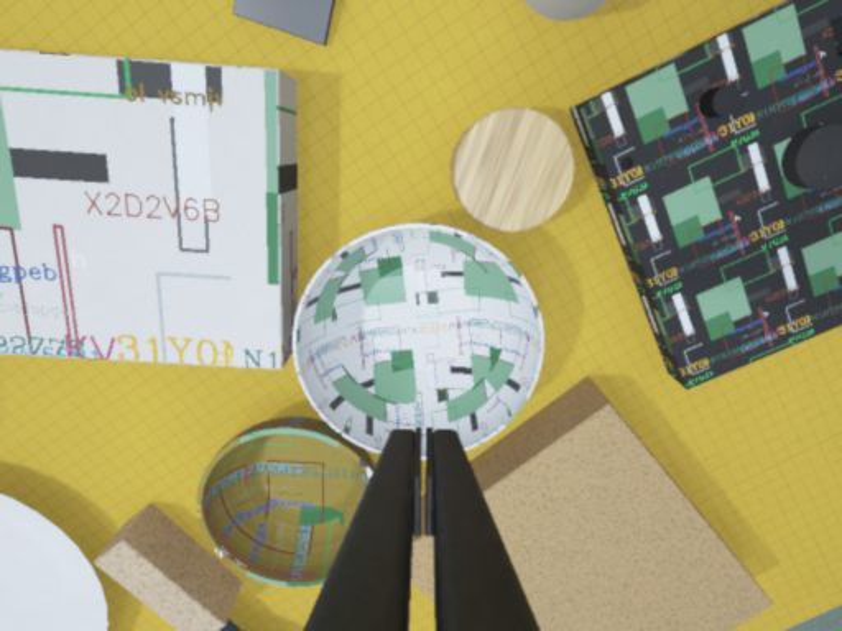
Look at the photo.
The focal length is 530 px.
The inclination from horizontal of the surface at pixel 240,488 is 52 degrees.
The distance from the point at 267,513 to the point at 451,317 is 164 mm.
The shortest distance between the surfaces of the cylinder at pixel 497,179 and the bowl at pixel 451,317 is 8 mm.
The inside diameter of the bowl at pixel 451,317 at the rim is 114 mm.
